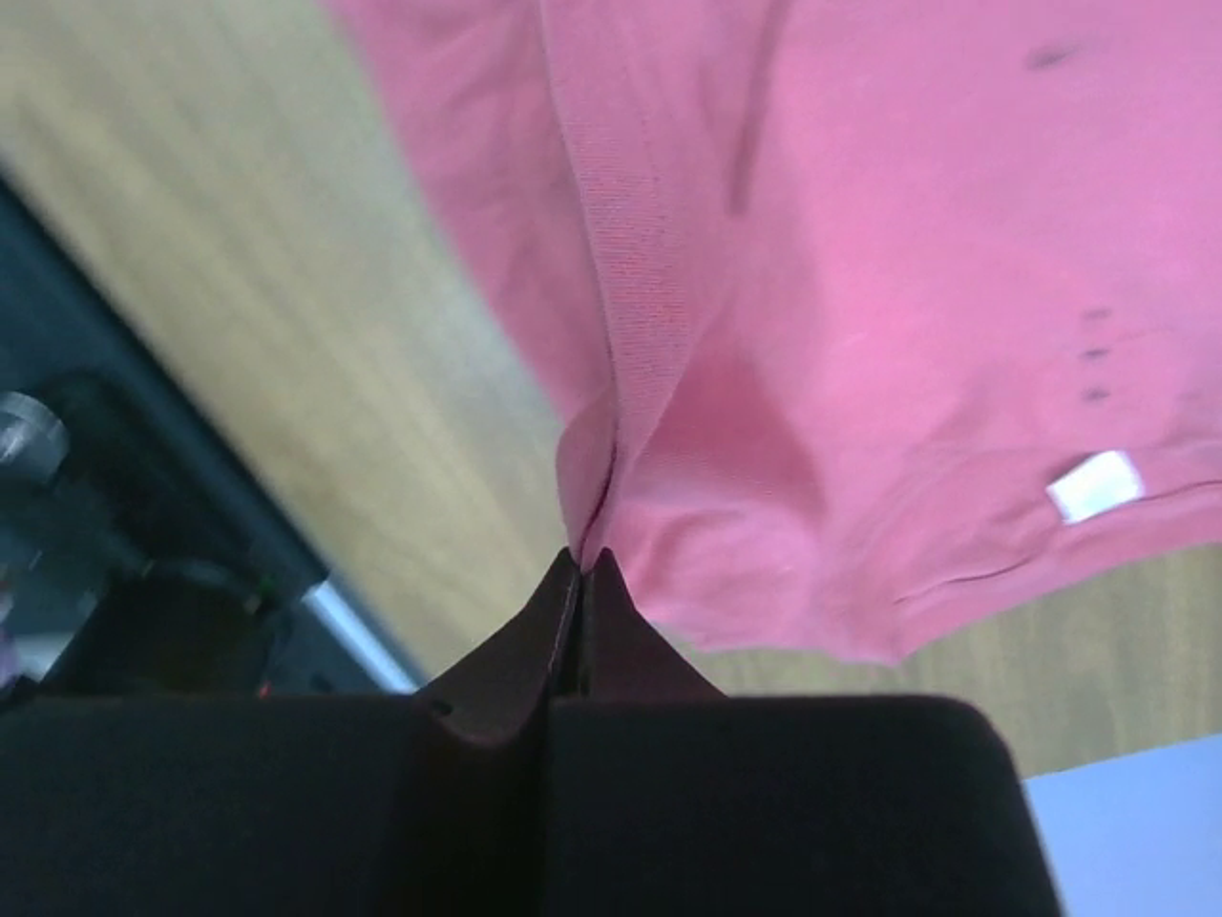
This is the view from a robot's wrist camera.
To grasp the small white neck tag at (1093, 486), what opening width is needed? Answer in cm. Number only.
2.9
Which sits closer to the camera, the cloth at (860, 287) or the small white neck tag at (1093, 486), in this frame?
cloth
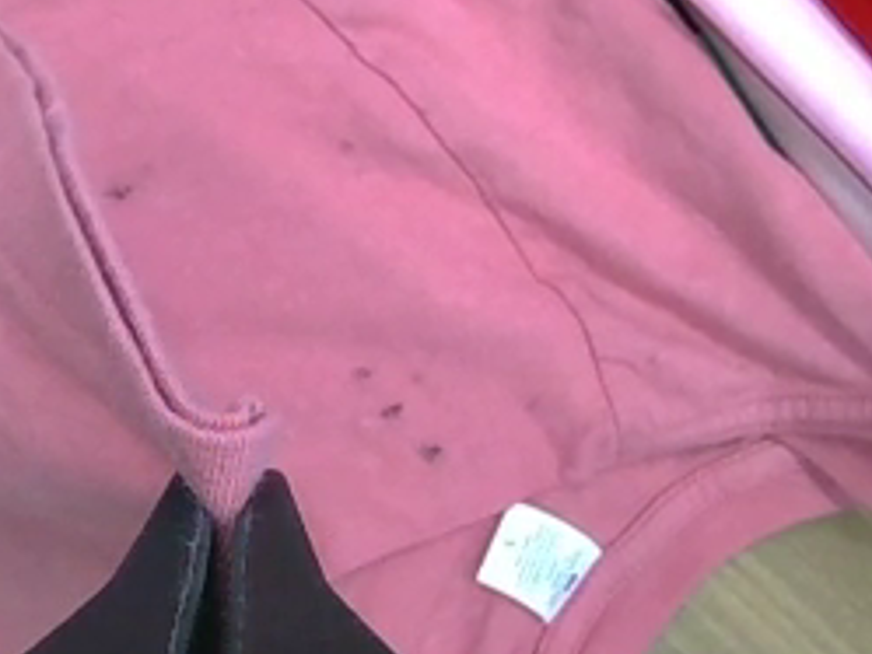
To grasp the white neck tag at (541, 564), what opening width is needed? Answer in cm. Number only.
2.7
